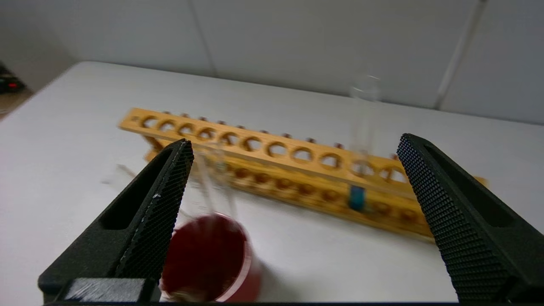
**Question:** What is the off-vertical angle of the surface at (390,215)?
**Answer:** about 87°

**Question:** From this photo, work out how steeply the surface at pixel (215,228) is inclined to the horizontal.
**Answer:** about 80°

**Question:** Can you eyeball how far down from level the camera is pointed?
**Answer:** about 50°

